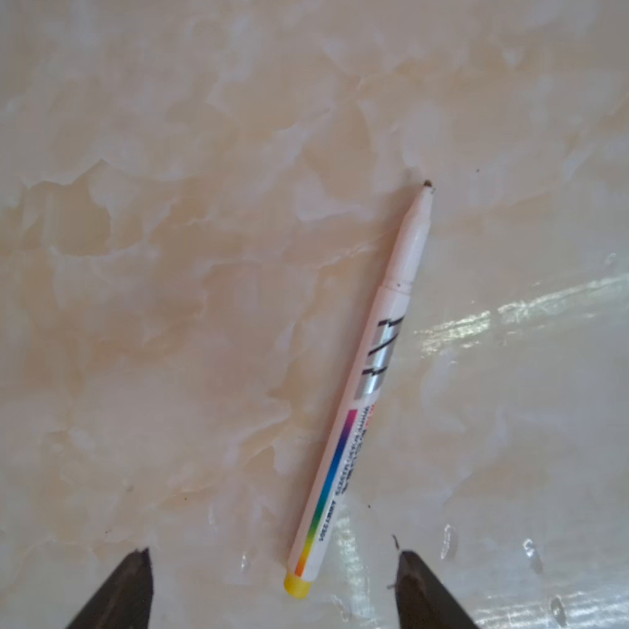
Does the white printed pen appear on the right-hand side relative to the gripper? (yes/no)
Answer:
yes
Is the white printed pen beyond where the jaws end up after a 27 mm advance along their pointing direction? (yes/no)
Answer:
yes
